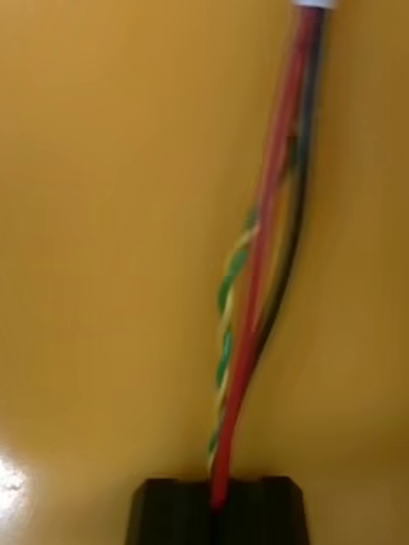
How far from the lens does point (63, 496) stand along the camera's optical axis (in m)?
0.102

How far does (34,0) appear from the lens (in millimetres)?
76

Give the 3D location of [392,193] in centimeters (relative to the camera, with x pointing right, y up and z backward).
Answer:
(2.4, 1.0, -8.6)

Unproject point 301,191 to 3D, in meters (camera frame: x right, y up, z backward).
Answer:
(0.012, 0.010, -0.086)

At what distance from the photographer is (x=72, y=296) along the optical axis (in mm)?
91

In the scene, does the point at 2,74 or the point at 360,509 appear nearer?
the point at 2,74

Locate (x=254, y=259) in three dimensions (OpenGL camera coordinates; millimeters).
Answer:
(6, 2, -89)

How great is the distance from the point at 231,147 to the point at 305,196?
11mm

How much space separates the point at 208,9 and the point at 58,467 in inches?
2.56

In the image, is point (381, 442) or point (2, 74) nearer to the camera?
point (2, 74)

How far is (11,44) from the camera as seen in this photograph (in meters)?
0.078

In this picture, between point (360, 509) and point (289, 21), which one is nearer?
point (289, 21)

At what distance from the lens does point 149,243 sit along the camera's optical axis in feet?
0.289

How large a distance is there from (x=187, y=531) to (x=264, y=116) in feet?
0.177

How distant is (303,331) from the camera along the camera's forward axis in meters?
0.094

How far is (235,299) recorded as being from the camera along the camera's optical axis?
91mm

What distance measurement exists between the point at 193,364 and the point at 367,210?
1.21 inches

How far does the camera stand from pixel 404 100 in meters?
0.081

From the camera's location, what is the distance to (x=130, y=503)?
103mm
